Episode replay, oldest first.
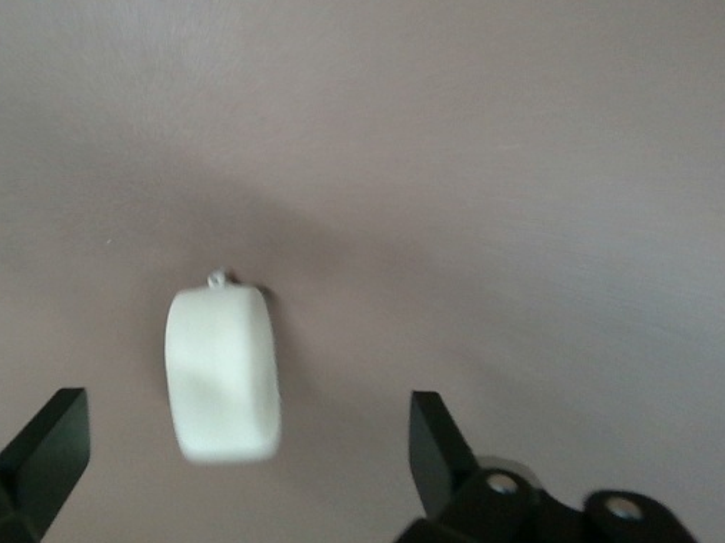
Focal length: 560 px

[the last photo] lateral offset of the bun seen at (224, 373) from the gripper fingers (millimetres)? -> left: 9 mm
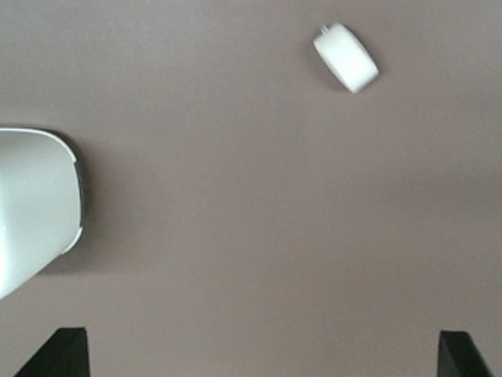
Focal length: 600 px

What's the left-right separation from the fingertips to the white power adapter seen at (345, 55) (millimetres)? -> right: 52 mm
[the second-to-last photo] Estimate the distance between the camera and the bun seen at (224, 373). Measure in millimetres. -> 183 mm
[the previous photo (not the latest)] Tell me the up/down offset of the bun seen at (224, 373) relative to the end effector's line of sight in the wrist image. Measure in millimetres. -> up: 8 mm
